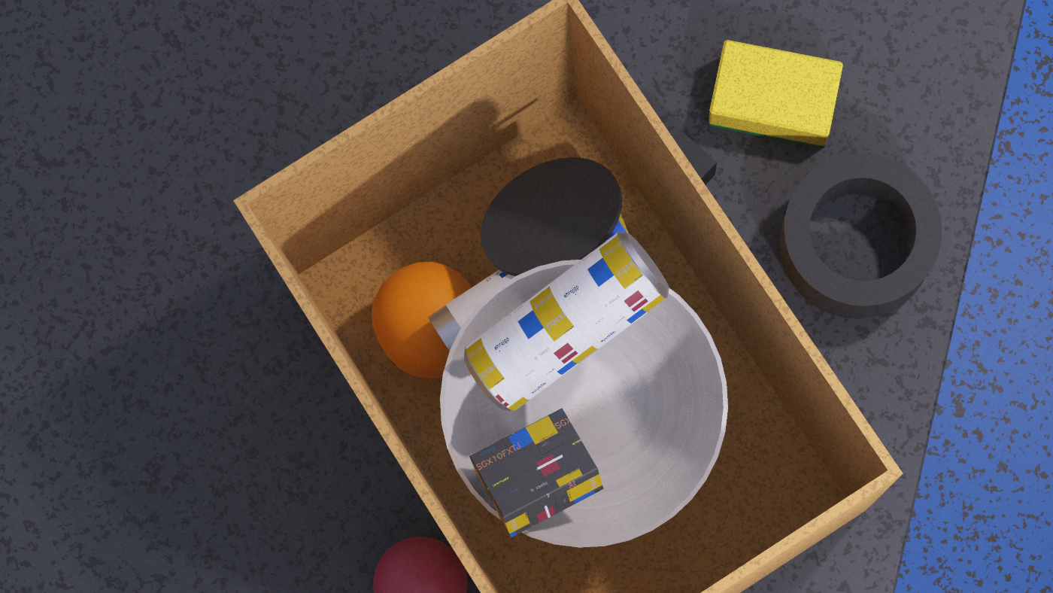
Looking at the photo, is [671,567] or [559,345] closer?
[559,345]

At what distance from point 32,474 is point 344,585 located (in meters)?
0.247

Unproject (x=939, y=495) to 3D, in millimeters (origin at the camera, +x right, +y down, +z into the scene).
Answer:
(457, 221, 2377)

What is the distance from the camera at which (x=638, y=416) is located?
147.1 centimetres

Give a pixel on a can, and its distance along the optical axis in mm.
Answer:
[565,322], 1369 mm

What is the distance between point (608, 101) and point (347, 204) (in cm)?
19.9

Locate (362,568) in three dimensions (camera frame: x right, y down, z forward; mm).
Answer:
(-119, 197, 1556)

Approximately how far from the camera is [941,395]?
2.400m

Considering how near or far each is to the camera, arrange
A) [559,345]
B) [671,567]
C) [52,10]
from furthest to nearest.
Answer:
[52,10] → [671,567] → [559,345]

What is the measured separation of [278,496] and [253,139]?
272 millimetres

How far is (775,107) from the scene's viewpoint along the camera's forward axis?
5.157 feet

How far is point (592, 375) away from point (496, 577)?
0.586ft

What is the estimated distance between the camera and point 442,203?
5.264 feet

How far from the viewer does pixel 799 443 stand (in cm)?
155.5

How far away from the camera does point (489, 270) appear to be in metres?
1.592

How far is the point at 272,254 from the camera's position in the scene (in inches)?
54.30

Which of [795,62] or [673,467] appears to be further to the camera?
[795,62]

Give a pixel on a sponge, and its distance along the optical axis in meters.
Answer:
[775,94], 1.574 meters

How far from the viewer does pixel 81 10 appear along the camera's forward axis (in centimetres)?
165.3
